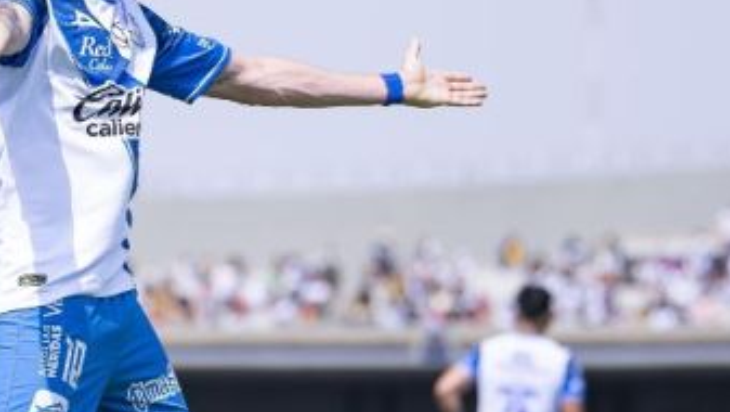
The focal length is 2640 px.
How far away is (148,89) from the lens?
7879 millimetres

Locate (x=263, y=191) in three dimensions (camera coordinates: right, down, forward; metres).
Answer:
(-2.57, -0.36, 66.69)

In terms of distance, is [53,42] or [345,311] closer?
[53,42]

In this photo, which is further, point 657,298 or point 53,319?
point 657,298

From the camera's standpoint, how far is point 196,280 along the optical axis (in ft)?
194

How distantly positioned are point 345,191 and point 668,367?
45.8 ft

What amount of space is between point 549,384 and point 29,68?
10104 millimetres

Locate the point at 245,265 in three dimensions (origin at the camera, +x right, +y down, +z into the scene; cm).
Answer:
(-285, 142, 6311)

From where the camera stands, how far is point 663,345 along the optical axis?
53556 millimetres

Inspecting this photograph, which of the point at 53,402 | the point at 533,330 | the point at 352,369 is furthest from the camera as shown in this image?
the point at 352,369

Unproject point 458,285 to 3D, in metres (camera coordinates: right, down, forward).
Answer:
(2.01, 1.71, 57.32)

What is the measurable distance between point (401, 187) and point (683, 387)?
407 inches

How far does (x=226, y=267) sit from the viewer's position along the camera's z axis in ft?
198

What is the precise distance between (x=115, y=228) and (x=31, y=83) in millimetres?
491

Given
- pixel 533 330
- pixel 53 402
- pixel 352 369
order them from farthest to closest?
1. pixel 352 369
2. pixel 533 330
3. pixel 53 402

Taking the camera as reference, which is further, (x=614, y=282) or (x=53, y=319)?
(x=614, y=282)

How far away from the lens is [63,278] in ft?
24.2

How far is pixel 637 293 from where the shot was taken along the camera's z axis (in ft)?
187

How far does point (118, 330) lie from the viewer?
7536 millimetres

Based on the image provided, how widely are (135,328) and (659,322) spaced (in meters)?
47.7

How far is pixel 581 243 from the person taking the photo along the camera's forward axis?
64346 mm

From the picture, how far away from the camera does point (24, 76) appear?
7.39 metres

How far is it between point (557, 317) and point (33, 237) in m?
48.1
